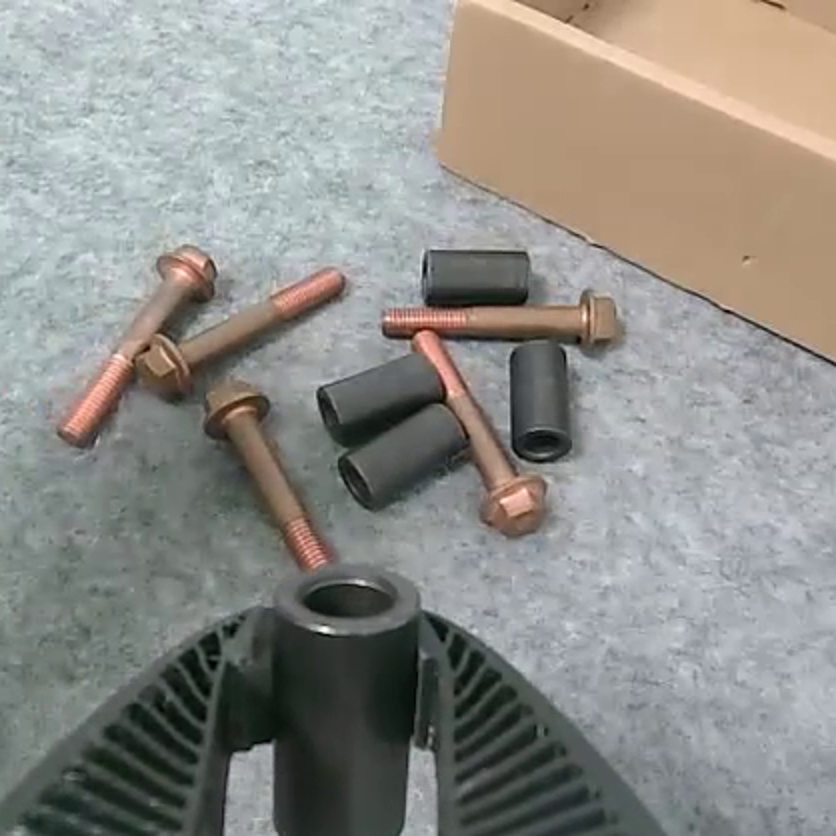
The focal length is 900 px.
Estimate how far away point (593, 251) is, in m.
0.322
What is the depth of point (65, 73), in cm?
35.3
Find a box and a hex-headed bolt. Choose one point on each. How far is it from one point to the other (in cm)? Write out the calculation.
Box: at (807, 179), depth: about 25.3 cm
Hex-headed bolt: at (239, 409), depth: about 26.2 cm
Offset across the image: about 17.3 cm
Depth offset = 26.2 - 25.3 = 0.9 cm
Straight-line distance = sqrt(offset across the image^2 + depth offset^2) = sqrt(17.3^2 + 0.9^2) = 17.3 cm
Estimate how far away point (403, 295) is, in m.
0.307
